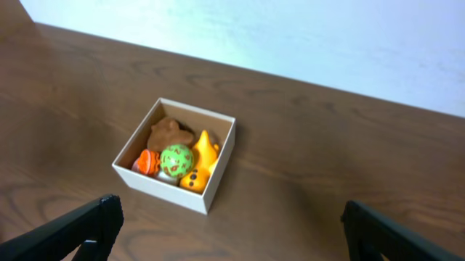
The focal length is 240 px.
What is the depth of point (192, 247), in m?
0.45
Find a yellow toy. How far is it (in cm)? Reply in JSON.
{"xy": [205, 151], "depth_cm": 49.8}
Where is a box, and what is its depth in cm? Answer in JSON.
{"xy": [200, 119], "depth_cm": 53.8}
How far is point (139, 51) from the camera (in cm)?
80.7
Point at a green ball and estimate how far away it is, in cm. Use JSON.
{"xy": [176, 156], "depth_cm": 43.4}
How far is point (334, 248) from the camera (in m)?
0.45
